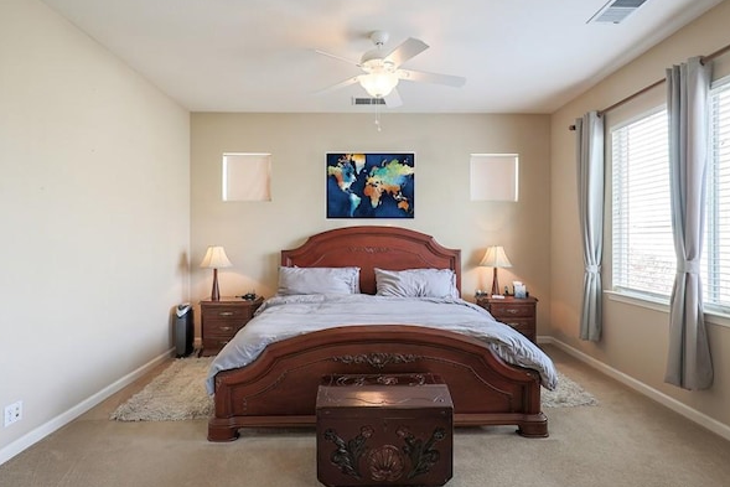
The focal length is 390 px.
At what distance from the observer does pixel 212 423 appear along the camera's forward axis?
252cm

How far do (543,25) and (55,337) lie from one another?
13.1 feet

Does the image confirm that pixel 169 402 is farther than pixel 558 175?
No

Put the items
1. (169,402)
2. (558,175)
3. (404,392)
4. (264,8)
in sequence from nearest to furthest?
1. (404,392)
2. (264,8)
3. (169,402)
4. (558,175)

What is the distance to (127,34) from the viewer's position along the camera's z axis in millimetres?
2902

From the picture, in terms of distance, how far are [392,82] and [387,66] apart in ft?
0.48

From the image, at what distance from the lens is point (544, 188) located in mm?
4801

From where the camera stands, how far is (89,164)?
2.99m

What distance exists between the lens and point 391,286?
165 inches

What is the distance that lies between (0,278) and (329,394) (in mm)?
1982

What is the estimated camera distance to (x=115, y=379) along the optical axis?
334 centimetres

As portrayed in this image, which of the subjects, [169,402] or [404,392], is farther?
[169,402]

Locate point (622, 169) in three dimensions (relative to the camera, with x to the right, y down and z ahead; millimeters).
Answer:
(2340, -676, 3573)

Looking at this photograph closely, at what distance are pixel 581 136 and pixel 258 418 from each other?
3.88m

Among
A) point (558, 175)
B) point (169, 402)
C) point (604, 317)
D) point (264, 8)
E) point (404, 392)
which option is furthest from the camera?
point (558, 175)

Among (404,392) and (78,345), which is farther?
(78,345)

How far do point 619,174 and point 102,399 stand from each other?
482 cm

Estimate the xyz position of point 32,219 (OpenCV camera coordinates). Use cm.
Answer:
(-207, -15, 246)

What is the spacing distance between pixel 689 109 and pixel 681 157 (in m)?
0.31

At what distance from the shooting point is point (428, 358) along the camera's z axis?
254 centimetres

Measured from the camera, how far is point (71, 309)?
9.21ft

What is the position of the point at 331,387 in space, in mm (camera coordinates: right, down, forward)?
(-190, 815, 2242)

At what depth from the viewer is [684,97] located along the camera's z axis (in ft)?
8.72
